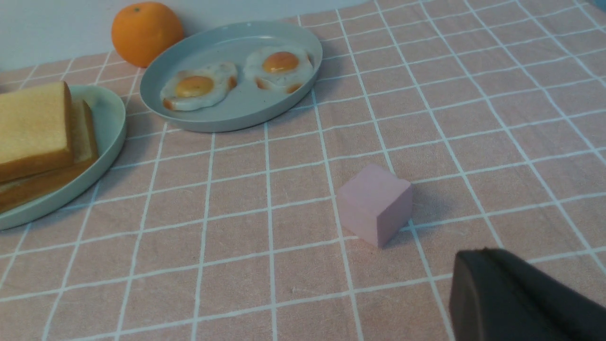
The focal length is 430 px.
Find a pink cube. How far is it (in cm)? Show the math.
Location: (373, 202)
Edge pixels: (345, 183), (405, 224)
Size in the image = sqrt((405 - 345)^2 + (224 - 183)^2) = 73 px
Physical size: about 4.8 cm
Depth = focal length * physical size / size in the image = 430 * 4.8 / 73 = 28.3 cm
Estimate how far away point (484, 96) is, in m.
0.372
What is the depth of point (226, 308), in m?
0.263
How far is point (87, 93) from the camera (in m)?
0.448
